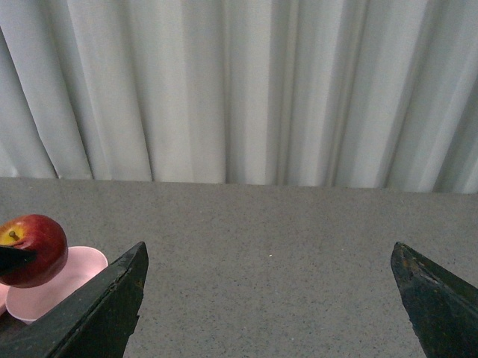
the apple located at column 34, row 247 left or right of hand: Left
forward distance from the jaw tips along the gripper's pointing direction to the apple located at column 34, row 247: 14 centimeters
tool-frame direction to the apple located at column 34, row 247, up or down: Down
